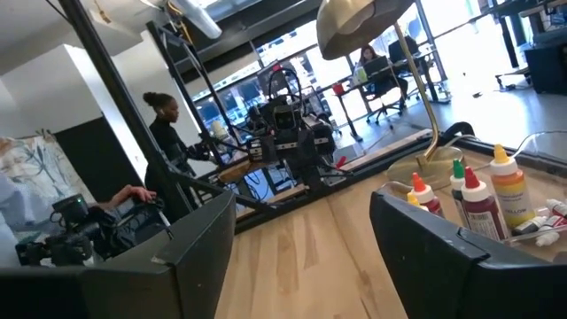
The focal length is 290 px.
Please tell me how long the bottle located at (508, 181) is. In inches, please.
4.2
